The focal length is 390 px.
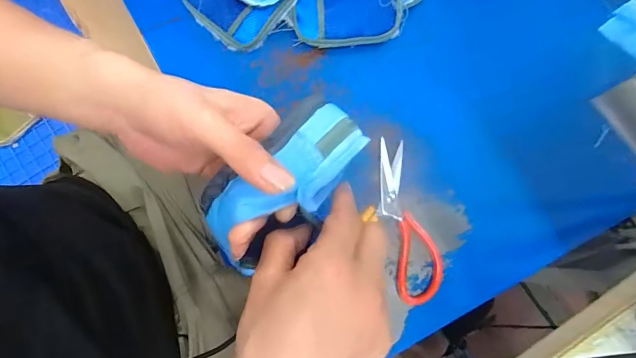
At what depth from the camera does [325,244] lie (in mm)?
233

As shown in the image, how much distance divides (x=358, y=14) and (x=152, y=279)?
39.9cm

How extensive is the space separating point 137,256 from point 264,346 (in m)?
0.238

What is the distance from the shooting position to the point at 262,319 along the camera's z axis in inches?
8.73

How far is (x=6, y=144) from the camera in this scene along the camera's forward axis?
0.735m

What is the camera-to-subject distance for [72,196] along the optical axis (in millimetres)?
421

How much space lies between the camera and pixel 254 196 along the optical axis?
249 millimetres

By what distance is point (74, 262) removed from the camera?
296 millimetres

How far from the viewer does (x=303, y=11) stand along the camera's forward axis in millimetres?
495

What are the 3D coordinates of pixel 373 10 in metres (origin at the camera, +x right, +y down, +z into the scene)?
(0.067, -0.210, 0.501)

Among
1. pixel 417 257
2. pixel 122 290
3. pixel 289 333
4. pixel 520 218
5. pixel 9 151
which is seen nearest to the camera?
pixel 289 333

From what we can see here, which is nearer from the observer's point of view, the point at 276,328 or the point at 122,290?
the point at 276,328

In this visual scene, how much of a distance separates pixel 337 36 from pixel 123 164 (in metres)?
0.310

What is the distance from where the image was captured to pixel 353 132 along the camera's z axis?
27.8 centimetres

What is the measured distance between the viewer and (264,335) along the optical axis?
8.60 inches

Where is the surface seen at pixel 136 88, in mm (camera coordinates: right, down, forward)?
(-115, -57, 235)

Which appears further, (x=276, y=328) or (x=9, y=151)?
(x=9, y=151)

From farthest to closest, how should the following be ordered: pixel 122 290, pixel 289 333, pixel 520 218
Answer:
pixel 520 218, pixel 122 290, pixel 289 333

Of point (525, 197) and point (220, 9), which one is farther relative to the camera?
point (525, 197)

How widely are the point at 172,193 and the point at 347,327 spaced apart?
1.084 ft

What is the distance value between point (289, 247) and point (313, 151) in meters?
0.066

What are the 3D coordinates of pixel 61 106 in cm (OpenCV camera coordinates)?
(-17.6, -4.9, 24.9)

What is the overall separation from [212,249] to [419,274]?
26.1 cm
